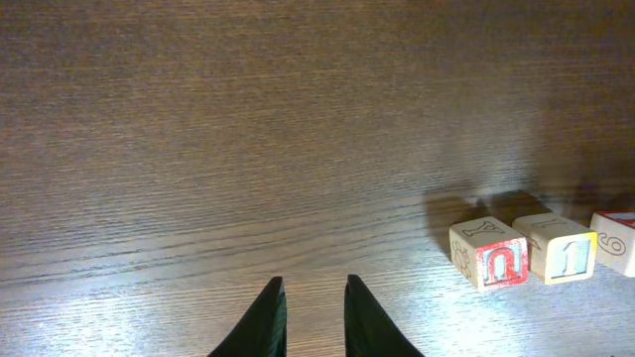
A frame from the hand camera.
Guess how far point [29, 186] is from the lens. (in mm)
174
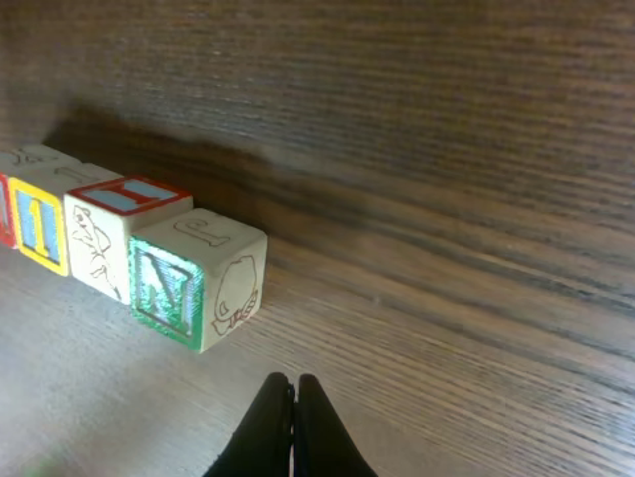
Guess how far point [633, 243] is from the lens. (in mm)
94
